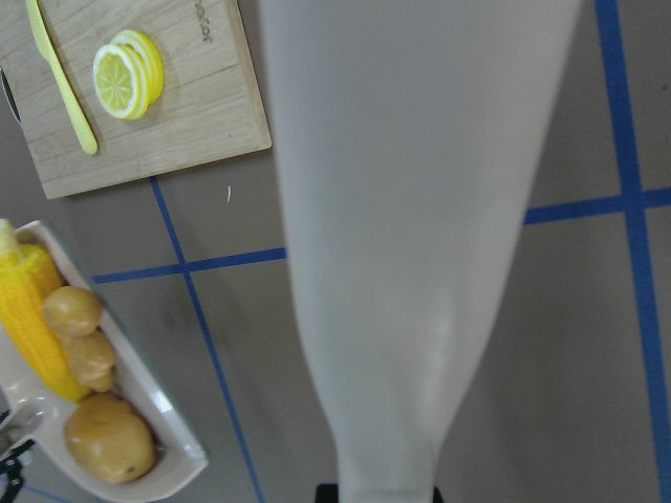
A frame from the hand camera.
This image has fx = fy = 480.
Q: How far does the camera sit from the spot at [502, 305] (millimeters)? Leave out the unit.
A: 328
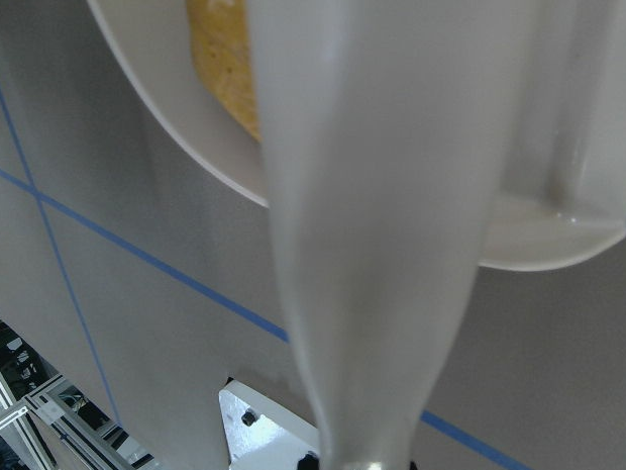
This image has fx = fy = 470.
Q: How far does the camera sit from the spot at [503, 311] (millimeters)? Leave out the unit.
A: 199
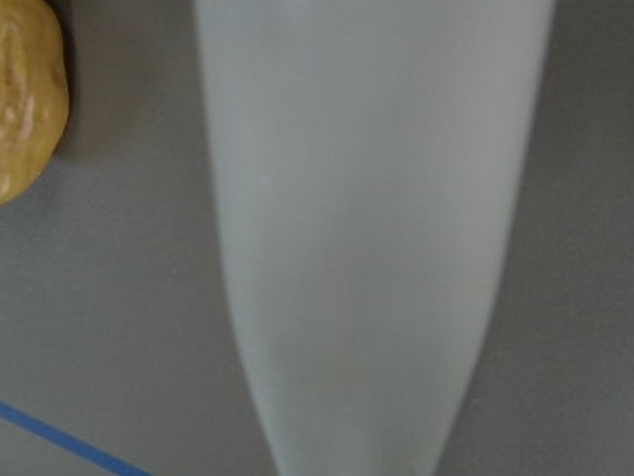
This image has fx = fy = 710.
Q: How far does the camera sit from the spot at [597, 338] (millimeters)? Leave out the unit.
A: 194
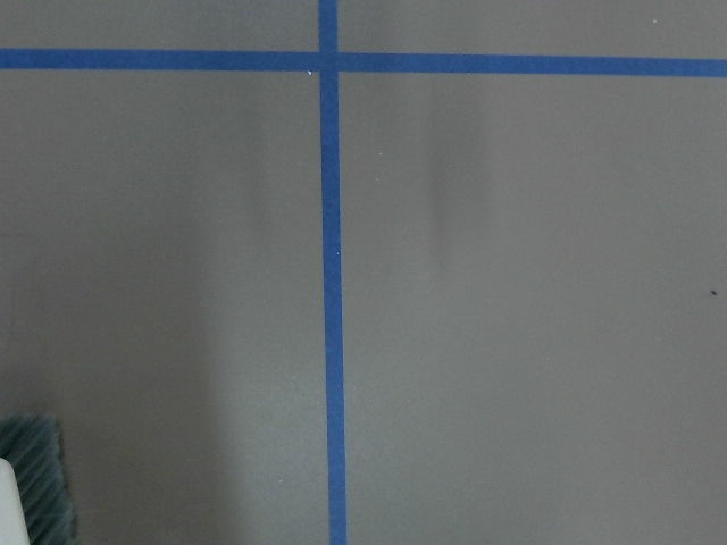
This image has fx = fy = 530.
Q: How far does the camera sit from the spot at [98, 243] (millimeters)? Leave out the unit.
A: 276
